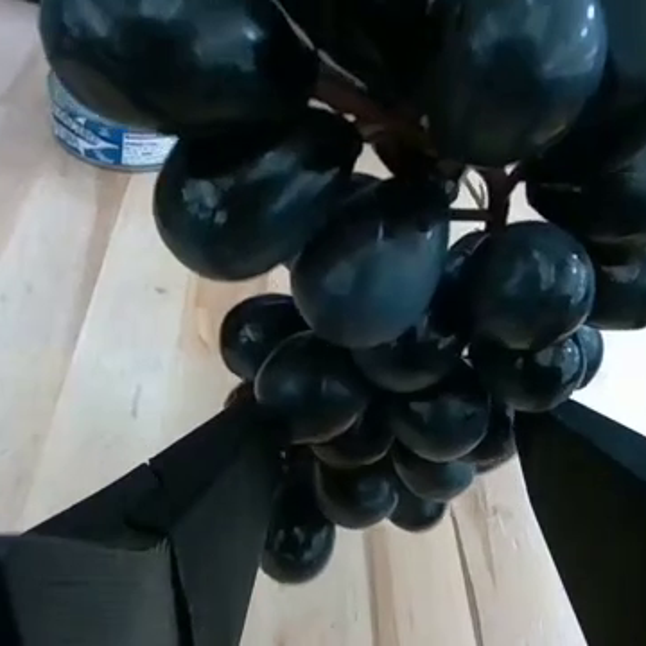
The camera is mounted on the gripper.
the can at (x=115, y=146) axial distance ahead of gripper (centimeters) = 26
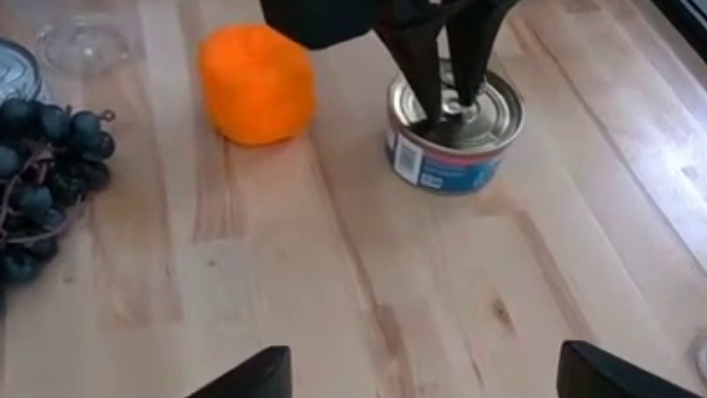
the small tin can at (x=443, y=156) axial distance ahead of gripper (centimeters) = 26
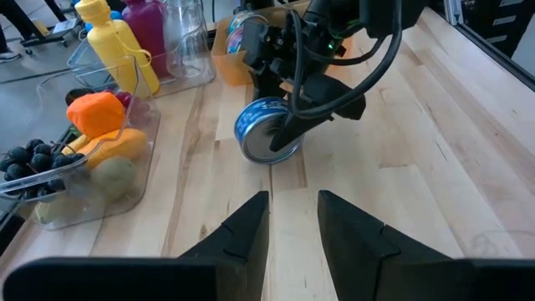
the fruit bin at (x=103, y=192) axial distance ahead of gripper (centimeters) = 20
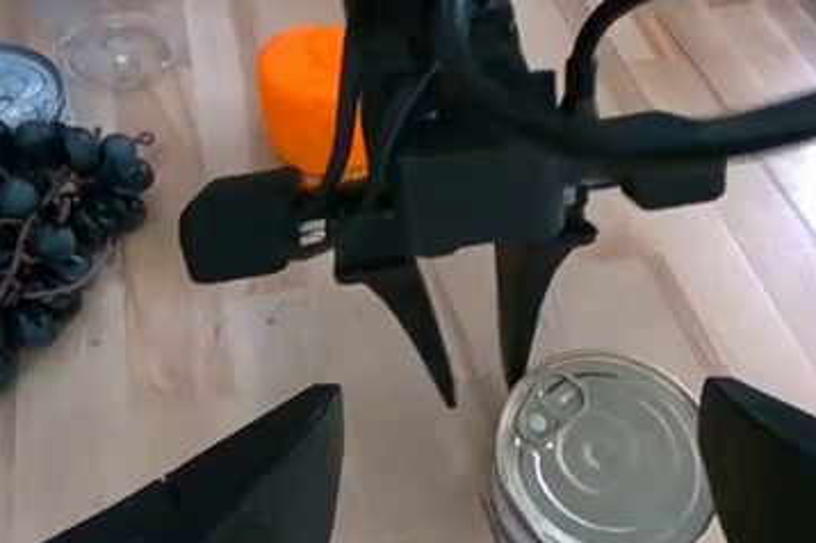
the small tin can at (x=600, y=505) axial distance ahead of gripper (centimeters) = 12
